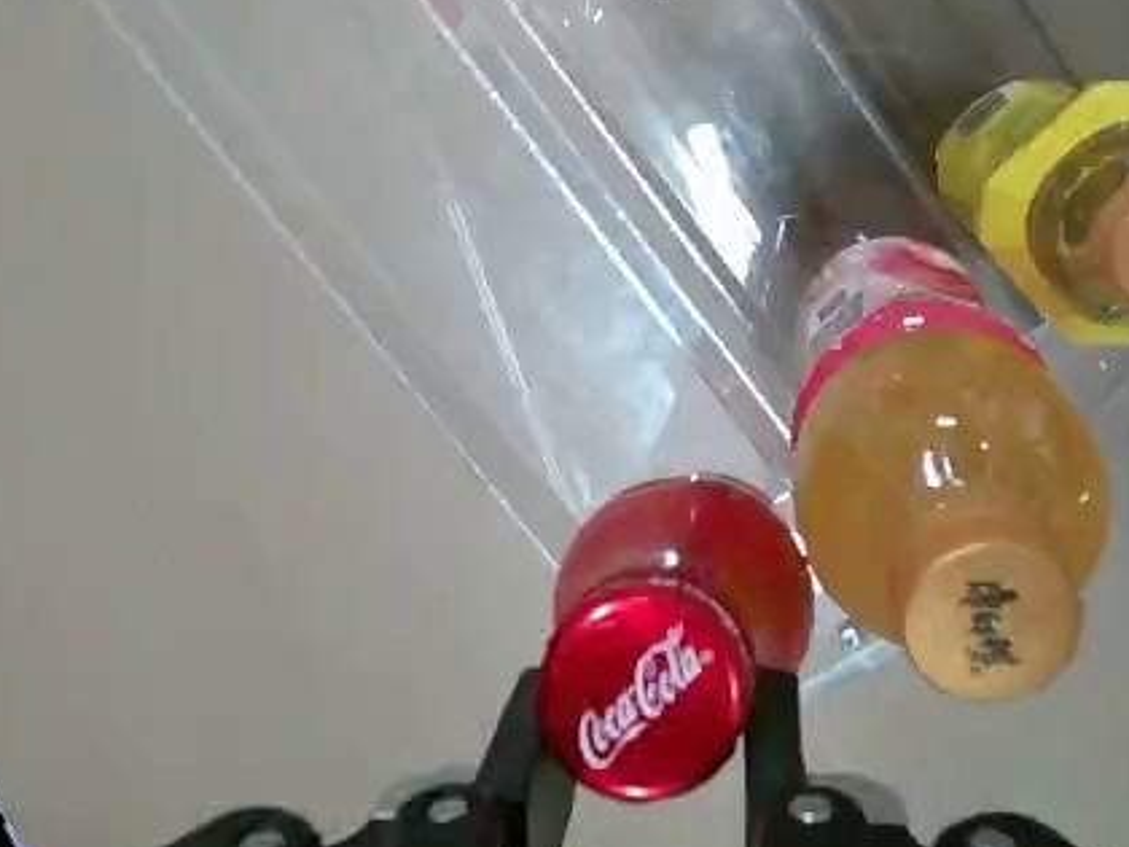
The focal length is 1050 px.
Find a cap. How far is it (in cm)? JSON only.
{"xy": [649, 665], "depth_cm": 13.3}
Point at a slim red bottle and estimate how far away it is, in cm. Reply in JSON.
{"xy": [686, 587], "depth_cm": 13.6}
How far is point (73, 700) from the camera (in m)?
0.579
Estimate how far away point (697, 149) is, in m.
0.442
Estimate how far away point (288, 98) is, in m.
0.459
